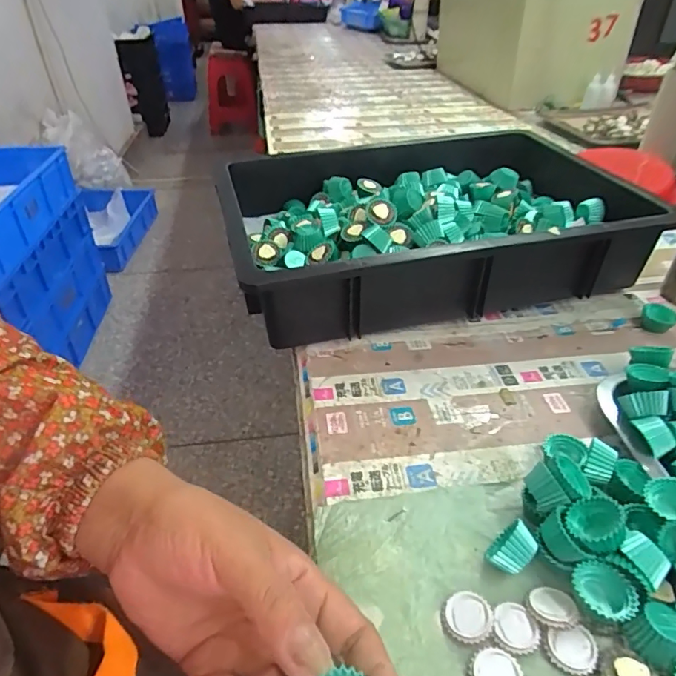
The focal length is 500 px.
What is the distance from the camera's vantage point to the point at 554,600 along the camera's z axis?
28.4cm

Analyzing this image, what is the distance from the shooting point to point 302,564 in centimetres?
24.8

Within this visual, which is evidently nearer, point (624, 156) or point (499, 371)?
point (499, 371)

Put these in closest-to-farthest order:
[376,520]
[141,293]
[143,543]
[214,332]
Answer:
[143,543]
[376,520]
[214,332]
[141,293]

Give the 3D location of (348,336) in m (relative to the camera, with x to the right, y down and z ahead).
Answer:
(0.011, -0.001, 0.477)

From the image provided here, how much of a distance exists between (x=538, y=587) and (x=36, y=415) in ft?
1.025

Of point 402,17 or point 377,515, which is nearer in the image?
point 377,515

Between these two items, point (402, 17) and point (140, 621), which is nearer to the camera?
point (140, 621)

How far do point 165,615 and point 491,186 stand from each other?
584 millimetres

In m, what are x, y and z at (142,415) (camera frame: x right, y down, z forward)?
(-0.123, 0.049, 0.312)

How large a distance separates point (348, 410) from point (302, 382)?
5.9cm

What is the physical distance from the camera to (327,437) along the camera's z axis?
1.280 ft

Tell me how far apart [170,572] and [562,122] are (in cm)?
123.5

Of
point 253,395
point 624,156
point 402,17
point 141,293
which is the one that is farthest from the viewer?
point 402,17

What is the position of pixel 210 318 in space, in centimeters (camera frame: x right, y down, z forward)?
(-49.3, -7.6, 192.9)

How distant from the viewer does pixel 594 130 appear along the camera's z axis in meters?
1.074

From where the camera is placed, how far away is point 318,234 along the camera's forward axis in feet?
1.674

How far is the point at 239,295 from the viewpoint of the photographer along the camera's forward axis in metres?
1.998

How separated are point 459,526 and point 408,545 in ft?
0.126

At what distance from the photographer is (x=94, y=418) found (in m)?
0.276

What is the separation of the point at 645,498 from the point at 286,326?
299mm

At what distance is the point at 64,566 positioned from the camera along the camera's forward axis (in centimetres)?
27.8

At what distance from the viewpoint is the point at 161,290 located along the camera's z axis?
205.2 cm
